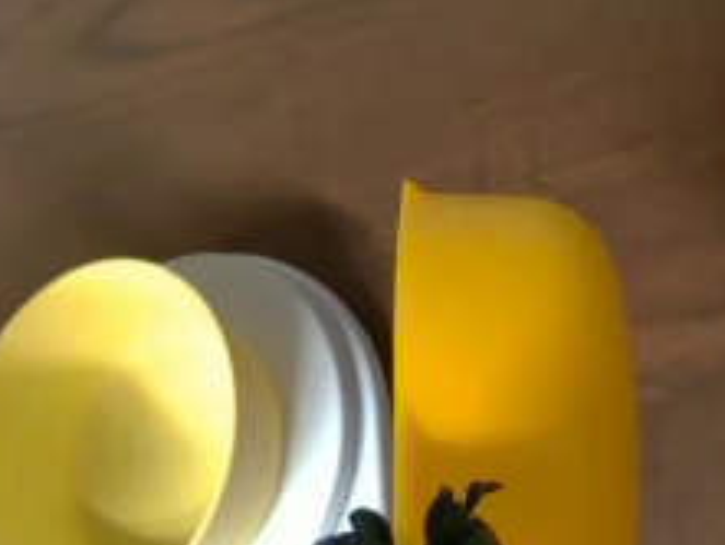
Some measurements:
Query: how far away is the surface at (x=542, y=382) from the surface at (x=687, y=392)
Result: about 0.249 m
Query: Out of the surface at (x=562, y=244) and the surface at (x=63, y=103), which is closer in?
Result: the surface at (x=562, y=244)
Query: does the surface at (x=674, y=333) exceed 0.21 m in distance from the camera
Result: yes
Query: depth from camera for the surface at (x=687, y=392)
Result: about 0.341 m
